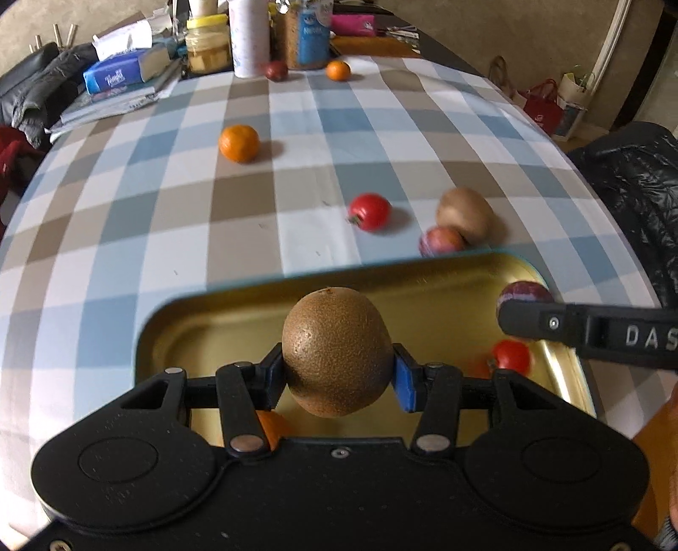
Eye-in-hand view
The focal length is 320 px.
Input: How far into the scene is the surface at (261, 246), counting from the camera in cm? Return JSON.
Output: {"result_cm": 26.3}
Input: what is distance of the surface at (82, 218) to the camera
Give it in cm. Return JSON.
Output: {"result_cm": 26.8}
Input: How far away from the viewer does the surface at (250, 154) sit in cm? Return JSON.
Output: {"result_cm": 31.0}
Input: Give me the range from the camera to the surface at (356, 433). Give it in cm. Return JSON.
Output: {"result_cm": 18.9}
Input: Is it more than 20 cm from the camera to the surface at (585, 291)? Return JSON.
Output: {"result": true}
